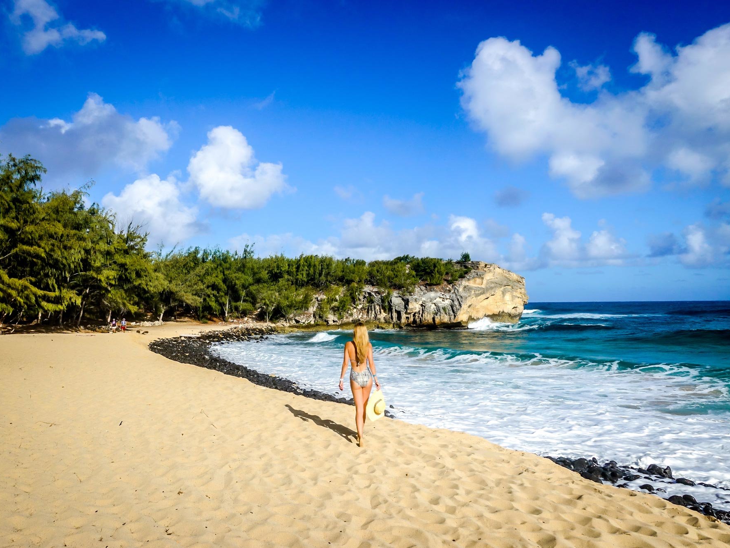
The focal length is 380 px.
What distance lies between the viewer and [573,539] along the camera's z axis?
4.01 meters

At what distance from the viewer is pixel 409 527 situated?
13.4 feet

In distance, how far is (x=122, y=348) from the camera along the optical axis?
1885cm

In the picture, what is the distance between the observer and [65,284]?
81.9 ft

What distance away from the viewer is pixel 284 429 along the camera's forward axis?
7245mm

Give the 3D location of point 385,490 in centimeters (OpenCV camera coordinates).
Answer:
(25, 281, 492)

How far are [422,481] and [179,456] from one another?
366 centimetres

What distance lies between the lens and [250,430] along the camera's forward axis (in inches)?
279

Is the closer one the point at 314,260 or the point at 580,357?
the point at 580,357

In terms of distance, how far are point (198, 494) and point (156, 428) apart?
2974mm

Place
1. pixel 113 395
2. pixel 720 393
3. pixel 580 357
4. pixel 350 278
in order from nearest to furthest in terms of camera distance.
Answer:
pixel 113 395 < pixel 720 393 < pixel 580 357 < pixel 350 278

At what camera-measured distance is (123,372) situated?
1227cm

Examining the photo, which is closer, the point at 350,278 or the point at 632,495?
the point at 632,495

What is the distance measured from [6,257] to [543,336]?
3962 centimetres

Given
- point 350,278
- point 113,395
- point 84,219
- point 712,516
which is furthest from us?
point 350,278

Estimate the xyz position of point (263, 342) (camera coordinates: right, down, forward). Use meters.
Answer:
(-8.28, 5.54, 30.21)

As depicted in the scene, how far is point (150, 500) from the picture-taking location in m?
4.33

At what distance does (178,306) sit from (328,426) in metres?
47.8

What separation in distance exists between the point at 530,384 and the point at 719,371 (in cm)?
865

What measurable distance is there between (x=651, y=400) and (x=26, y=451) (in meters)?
14.4

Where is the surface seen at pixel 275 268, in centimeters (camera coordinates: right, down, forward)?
(-1282, -71, 5299)

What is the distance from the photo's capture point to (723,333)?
102 feet

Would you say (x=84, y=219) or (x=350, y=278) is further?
(x=350, y=278)
